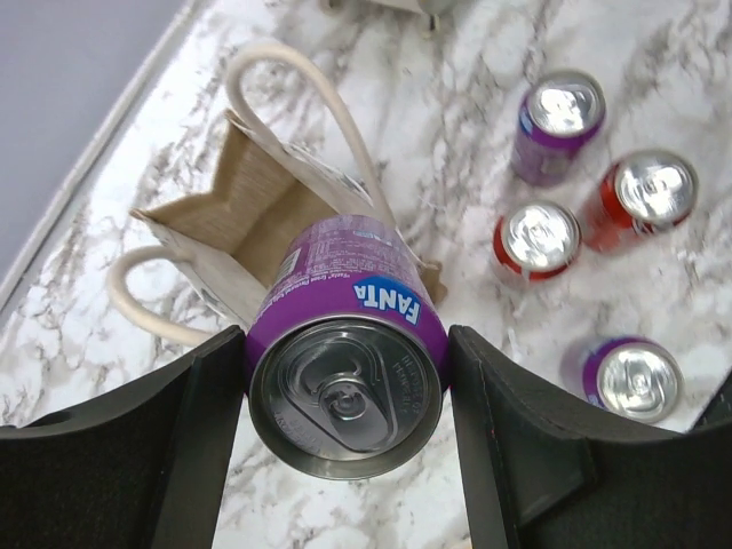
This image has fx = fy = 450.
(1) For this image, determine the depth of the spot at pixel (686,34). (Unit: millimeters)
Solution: It's roughly 431 millimeters from the lens.
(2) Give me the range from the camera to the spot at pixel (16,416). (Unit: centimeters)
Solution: I'd estimate 56.1 centimeters.
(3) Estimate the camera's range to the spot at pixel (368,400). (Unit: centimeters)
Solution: Looks like 12.3 centimeters.
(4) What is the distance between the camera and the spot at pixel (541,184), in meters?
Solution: I'd estimate 0.434 meters.
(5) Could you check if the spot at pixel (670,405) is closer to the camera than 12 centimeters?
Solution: No
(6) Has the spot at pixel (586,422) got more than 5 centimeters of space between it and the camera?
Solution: Yes
